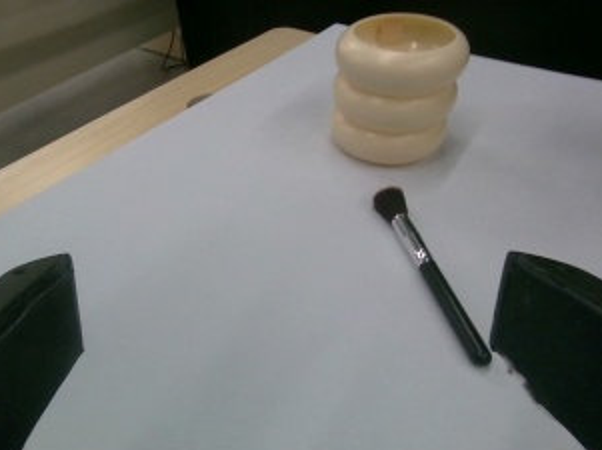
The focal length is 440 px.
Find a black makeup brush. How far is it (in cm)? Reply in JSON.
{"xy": [389, 201], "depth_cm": 32.9}
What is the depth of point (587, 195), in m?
0.340
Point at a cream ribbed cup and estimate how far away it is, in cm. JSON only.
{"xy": [409, 53], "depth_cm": 31.4}
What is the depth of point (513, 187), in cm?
35.3
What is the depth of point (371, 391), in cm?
24.1
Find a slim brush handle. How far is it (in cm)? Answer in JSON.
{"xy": [445, 295], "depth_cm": 26.9}
